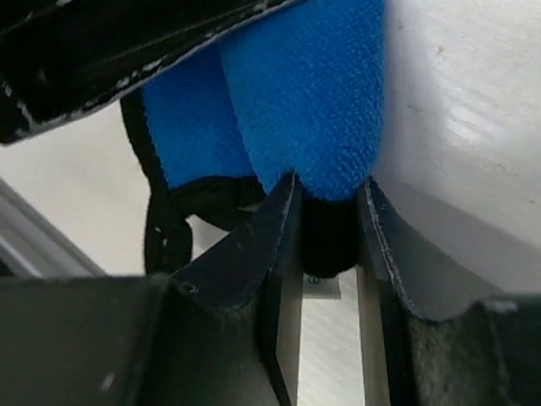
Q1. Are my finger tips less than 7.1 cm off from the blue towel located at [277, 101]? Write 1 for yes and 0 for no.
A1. 1

